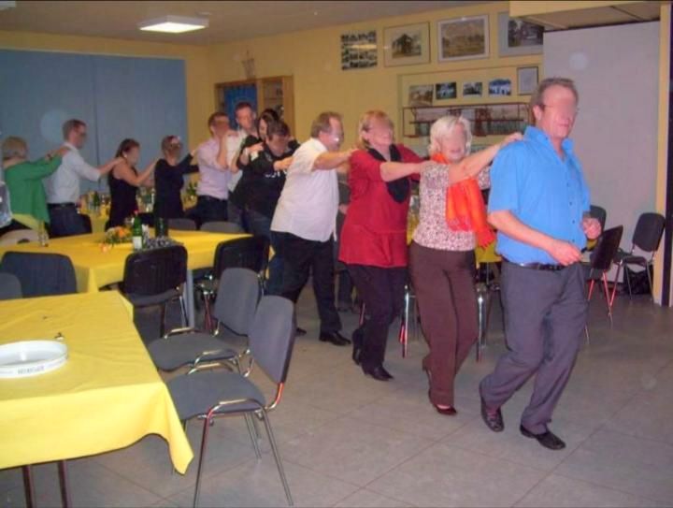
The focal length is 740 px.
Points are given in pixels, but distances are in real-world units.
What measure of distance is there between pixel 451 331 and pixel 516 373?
1.50 ft

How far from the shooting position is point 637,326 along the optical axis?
5375 mm

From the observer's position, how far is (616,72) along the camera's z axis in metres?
6.21

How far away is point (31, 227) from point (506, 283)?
15.5 feet

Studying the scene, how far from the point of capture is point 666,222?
592 centimetres

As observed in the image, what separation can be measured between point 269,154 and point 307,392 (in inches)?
75.2

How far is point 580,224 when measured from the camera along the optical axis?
3.19 metres

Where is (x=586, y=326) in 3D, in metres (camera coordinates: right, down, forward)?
(1.80, 0.53, 5.36)

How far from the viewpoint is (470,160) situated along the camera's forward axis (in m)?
3.31

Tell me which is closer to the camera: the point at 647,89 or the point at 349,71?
the point at 647,89

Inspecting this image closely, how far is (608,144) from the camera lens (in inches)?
250

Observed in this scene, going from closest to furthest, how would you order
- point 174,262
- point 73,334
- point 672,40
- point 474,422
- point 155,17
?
point 73,334
point 474,422
point 174,262
point 672,40
point 155,17

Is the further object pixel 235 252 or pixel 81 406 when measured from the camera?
pixel 235 252

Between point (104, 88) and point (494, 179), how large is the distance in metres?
7.96

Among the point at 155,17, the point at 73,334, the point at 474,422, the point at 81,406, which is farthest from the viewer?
the point at 155,17

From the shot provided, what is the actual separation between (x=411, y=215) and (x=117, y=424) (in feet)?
11.9

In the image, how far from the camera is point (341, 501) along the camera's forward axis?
9.49 ft

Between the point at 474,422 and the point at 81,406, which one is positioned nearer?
the point at 81,406

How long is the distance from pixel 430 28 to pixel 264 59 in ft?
9.07

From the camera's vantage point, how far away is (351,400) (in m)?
4.00

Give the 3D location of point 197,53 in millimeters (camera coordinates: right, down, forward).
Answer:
(-2041, -2942, 10938)

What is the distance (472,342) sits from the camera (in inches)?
147

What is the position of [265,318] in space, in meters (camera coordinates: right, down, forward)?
(-0.29, 0.26, 3.05)
